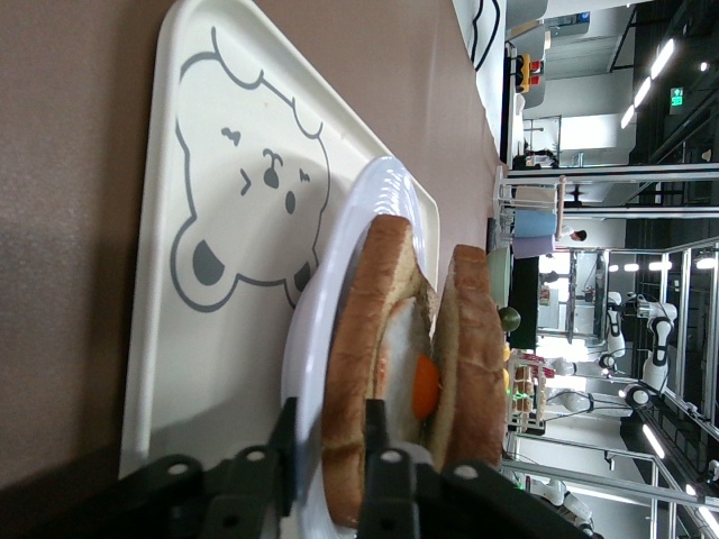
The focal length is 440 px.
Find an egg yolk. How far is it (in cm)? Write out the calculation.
Location: (425, 393)
Opposite edges: (425, 355), (425, 418)
Apparent size = 418 - 355 = 63 px
Actual size ~ 2.7 cm
Distance from the camera = focal length * actual size / apparent size = 440 * 2.7 / 63 = 18.9 cm
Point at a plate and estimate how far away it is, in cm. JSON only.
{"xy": [383, 190], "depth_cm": 22.0}
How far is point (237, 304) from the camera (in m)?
0.17
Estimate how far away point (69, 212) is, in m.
0.11
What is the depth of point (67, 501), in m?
0.11
